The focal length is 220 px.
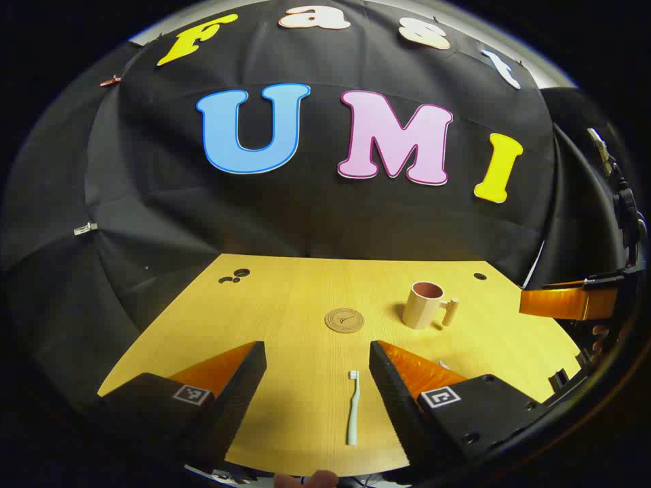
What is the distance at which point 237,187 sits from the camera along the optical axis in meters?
0.610

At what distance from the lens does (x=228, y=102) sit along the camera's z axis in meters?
0.456

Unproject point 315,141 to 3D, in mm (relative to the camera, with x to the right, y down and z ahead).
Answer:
(-26, -328, 549)

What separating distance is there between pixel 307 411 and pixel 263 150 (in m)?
0.685

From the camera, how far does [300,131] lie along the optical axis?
53.2 cm

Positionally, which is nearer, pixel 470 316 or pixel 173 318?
pixel 173 318

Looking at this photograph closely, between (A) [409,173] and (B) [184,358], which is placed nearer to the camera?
(B) [184,358]

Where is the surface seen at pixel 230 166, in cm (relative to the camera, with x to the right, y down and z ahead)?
(-27.9, -26.2, 56.0)

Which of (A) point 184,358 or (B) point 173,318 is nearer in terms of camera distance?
(A) point 184,358

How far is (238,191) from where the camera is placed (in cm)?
61.7

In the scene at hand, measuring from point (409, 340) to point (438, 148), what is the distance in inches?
24.45

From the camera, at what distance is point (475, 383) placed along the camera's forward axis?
0.061 meters

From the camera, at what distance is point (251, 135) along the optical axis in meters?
0.519

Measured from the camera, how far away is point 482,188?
2.010 ft

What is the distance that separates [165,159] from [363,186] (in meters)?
0.651

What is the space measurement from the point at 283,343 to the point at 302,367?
0.072 m

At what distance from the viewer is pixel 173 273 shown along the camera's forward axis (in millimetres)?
644
